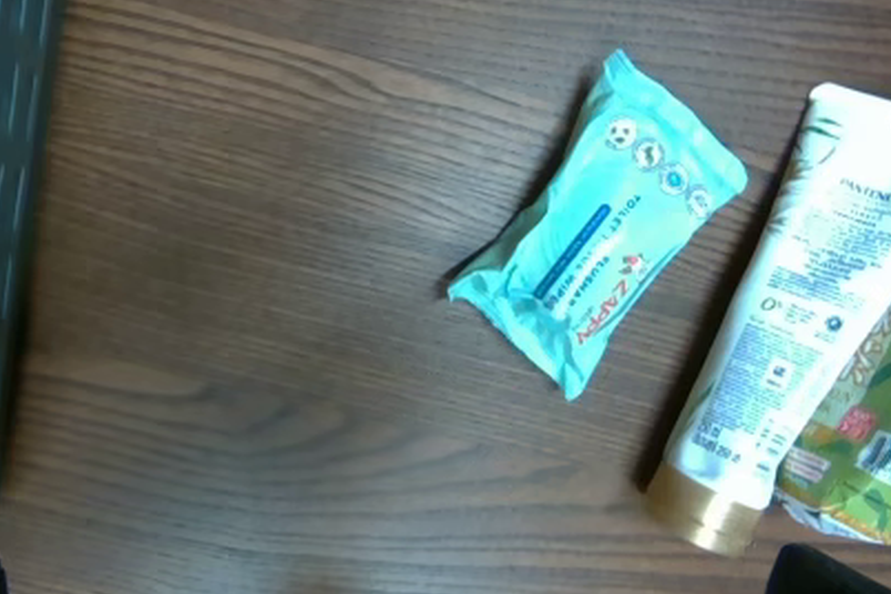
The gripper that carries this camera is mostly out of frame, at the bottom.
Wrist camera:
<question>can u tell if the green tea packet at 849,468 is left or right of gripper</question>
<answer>right</answer>
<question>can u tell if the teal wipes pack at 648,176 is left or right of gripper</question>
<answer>right</answer>
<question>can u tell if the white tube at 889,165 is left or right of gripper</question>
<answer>right</answer>
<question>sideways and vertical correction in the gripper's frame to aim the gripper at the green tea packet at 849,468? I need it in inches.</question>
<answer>right 8.0 in / down 4.5 in</answer>
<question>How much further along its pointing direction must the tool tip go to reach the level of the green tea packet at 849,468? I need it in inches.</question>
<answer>6.9 in</answer>
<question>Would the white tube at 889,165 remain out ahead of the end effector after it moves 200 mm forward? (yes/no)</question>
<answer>yes</answer>
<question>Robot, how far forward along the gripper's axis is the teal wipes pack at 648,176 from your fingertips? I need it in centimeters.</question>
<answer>23.2 cm</answer>
